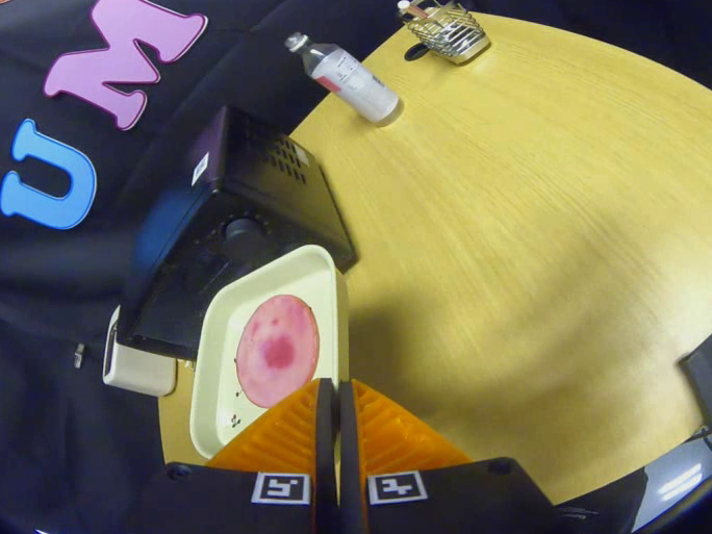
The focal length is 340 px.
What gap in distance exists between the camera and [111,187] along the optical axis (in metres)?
0.702

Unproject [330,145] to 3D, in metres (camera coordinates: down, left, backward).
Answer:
(-0.239, 0.042, -0.550)

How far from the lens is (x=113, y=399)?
2.534ft

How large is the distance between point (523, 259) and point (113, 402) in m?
1.114

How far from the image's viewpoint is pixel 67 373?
0.707 meters

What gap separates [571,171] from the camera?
0.248 metres

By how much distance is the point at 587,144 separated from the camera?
23.9 cm

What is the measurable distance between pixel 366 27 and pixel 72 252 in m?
1.090

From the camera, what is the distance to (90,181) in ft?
2.166

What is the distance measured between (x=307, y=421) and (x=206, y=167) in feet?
0.950

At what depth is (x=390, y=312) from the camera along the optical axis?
349 millimetres

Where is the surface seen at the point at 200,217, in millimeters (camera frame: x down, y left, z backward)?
(-50, 138, -277)

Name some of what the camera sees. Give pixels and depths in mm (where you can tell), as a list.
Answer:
- clear bottle (346, 79)
- black toaster oven (226, 223): 292 mm
- cream tray (217, 354)
- wire basket (447, 27)
- tabletop (543, 254): 253 mm
- small white box (135, 369): 583 mm

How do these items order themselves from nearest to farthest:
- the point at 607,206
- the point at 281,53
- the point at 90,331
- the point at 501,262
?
the point at 607,206 < the point at 501,262 < the point at 281,53 < the point at 90,331

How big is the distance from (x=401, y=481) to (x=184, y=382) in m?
0.705

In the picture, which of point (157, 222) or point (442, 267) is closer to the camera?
point (442, 267)

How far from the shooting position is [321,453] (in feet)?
0.299

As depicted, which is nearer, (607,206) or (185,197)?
(607,206)
